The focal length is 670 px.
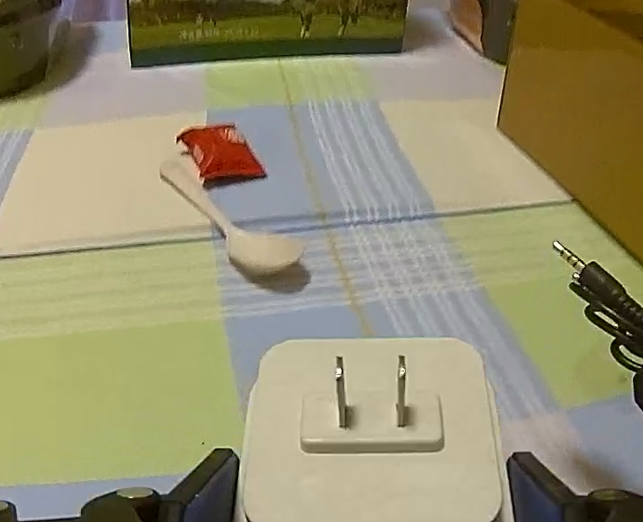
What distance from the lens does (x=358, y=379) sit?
5.84 inches

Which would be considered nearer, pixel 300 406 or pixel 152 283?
pixel 300 406

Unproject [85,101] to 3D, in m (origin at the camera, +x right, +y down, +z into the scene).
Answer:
(-0.207, -0.141, 0.546)

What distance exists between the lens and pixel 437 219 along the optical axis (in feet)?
1.386

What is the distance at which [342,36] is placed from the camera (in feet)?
2.079

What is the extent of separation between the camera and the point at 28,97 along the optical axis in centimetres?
55.5

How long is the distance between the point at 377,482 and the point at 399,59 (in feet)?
1.895

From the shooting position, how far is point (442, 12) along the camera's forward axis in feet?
2.604

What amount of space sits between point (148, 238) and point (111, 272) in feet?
0.118

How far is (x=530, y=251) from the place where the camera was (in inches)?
15.72

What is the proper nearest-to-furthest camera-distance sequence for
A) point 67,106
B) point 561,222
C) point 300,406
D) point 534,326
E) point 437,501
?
point 437,501 → point 300,406 → point 534,326 → point 561,222 → point 67,106

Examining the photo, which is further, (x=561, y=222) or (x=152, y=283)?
(x=561, y=222)

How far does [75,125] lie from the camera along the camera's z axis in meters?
0.512

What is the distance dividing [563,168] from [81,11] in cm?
134.9

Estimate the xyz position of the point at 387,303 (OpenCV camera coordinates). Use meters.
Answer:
(0.035, 0.022, 0.354)

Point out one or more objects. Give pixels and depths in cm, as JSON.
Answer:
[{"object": "checked tablecloth", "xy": [49, 378], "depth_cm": 29.9}, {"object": "white spoon", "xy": [265, 253], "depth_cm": 36.8}, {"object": "white plug adapter", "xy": [370, 458], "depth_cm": 13.4}, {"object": "red packet", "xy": [220, 150], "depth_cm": 44.6}]

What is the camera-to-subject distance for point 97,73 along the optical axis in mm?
595

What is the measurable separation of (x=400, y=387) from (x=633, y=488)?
7.22 inches
